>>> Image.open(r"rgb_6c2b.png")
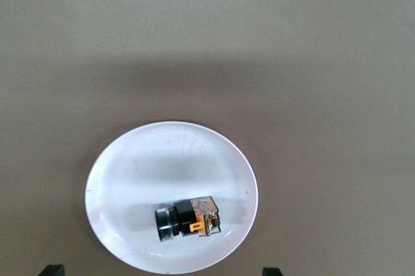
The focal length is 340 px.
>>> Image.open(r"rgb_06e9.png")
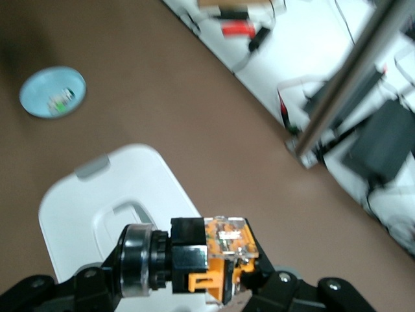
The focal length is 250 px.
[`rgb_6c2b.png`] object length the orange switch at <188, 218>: 2.6 inches.
